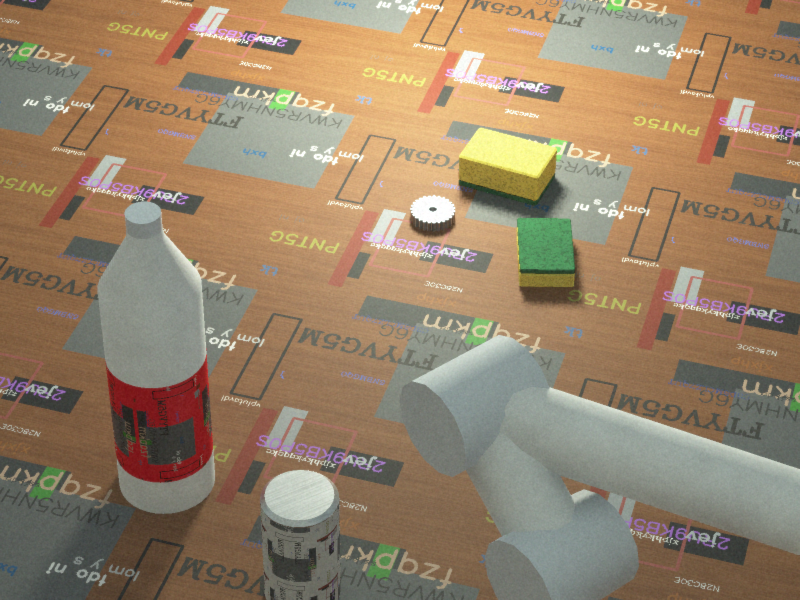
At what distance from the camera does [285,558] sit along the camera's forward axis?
1.695 meters

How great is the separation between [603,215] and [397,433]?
40.3 cm

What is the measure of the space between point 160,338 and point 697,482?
0.466 m

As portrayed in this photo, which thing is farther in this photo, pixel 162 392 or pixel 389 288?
pixel 389 288

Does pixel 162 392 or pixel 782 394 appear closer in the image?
pixel 162 392

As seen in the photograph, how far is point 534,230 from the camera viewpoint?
83.50 inches

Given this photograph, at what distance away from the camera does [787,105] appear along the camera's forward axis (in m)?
2.341

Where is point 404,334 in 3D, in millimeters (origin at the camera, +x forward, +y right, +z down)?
(2030, 4, 34)

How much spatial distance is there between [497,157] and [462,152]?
0.039 m

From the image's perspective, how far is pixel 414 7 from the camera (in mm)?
2494

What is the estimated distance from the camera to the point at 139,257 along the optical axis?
5.506ft

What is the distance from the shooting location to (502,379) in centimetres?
158.7

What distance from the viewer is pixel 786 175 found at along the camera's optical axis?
2.239 m

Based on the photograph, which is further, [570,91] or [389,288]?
[570,91]

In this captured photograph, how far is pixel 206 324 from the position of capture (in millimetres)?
2039

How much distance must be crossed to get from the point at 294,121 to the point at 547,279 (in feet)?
1.306

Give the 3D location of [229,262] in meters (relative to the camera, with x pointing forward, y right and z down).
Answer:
(2.114, -0.177, -0.039)

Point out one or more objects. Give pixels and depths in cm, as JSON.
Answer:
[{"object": "sponge", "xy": [545, 252], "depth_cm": 209.3}, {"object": "can", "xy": [300, 537], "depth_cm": 167.6}]
